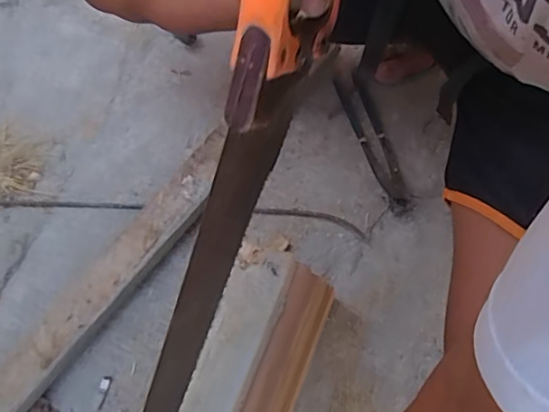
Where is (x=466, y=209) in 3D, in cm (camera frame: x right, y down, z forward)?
(17.4, 0.3, 46.3)

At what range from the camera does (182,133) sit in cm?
78.6

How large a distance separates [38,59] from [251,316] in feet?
2.00

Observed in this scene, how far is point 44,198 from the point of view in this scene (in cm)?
78.0

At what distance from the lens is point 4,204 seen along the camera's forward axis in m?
0.78

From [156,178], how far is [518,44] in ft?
1.86

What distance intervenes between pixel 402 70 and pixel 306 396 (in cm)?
46.2

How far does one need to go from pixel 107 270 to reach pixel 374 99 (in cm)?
42.4

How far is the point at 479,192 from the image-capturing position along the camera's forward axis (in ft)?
1.45

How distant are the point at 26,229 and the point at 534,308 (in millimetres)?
729

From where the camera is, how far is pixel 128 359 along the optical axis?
2.304ft

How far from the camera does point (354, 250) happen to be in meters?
0.70

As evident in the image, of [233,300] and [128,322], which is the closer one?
[233,300]

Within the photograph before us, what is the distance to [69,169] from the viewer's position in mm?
790

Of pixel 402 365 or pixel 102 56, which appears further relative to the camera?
pixel 102 56

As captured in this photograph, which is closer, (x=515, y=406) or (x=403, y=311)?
(x=515, y=406)

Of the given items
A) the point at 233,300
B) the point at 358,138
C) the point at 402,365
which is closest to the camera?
the point at 233,300

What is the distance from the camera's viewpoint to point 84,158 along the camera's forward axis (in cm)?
79.7

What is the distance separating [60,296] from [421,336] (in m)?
0.45

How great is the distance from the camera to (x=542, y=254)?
6.48 inches

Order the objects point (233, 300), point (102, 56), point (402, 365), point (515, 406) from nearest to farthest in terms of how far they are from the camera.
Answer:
point (515, 406)
point (233, 300)
point (402, 365)
point (102, 56)

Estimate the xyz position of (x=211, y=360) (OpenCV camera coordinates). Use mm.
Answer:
(-46, 120, 431)

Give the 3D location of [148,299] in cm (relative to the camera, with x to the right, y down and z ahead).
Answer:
(-15.6, 11.8, 72.1)
